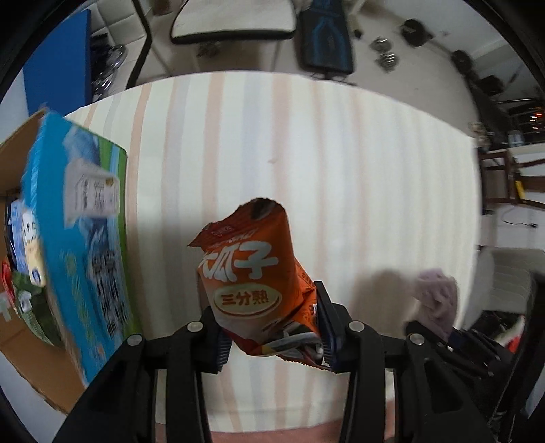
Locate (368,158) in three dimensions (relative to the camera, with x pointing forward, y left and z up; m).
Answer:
(0.191, -0.097, 0.075)

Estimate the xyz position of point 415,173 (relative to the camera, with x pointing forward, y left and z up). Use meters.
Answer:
(0.201, -0.169, 0.069)

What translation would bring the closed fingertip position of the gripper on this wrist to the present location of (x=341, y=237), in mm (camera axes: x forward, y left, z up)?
(64, -65, 29)

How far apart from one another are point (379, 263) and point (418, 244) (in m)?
0.06

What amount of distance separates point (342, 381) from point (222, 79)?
15.06 inches

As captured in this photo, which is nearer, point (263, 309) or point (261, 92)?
point (263, 309)

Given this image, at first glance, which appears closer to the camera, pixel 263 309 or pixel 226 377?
pixel 263 309

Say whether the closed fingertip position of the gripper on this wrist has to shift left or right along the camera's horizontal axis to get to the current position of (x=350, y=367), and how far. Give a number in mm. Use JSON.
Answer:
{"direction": "right", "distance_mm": 30}

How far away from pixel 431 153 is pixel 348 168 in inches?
5.57

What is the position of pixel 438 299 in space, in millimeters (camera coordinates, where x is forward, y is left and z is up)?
(139, -150, -62)

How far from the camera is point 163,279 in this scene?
6.89 inches

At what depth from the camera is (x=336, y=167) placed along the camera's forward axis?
0.19 m

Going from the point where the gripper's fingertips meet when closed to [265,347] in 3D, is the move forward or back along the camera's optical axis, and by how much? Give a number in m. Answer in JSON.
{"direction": "back", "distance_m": 0.054}

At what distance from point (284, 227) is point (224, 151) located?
0.443ft

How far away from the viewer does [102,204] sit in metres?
0.12

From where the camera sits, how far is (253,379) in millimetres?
198

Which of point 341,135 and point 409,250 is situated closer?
point 341,135

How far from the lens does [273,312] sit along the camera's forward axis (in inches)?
2.92

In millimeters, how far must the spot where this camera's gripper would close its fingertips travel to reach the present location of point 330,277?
87

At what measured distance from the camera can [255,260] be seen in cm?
6.8

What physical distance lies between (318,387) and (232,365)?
4.66 inches

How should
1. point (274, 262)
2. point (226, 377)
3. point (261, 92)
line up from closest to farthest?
1. point (274, 262)
2. point (261, 92)
3. point (226, 377)

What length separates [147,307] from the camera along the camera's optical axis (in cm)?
17.4

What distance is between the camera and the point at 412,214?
205mm

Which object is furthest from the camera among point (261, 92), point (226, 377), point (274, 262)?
point (226, 377)

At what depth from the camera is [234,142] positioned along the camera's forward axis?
17.3cm

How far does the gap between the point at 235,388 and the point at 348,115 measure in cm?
33.3
